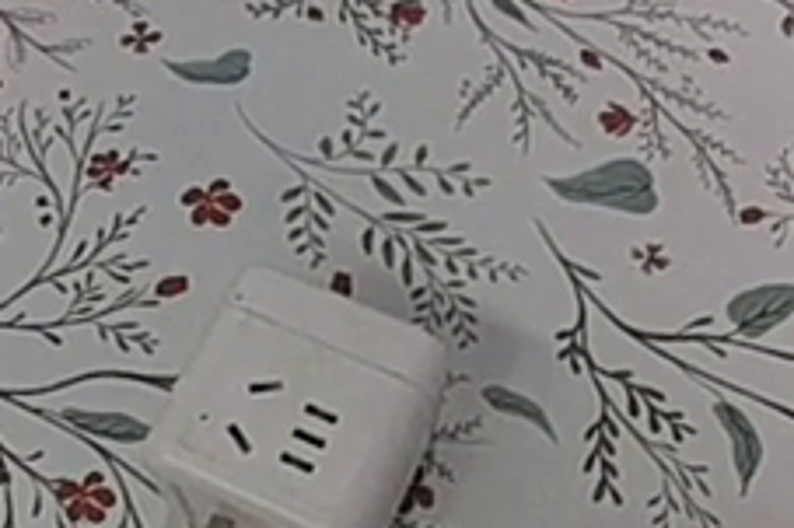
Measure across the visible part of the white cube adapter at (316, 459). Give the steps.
Real span: about 5.8 cm
Edges: (174, 395), (403, 499)
Span in the image = sqrt((403 - 174)^2 + (499 - 395)^2) = 252 px
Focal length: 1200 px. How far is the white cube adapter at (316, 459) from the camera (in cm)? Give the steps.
Depth = focal length * real span / span in the image = 1200 * 5.8 / 252 = 27.6 cm
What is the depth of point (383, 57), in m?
0.38
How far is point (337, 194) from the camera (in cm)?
35.6
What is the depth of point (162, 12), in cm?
37.6
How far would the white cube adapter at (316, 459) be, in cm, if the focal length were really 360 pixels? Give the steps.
Depth = focal length * real span / span in the image = 360 * 5.8 / 252 = 8.3 cm
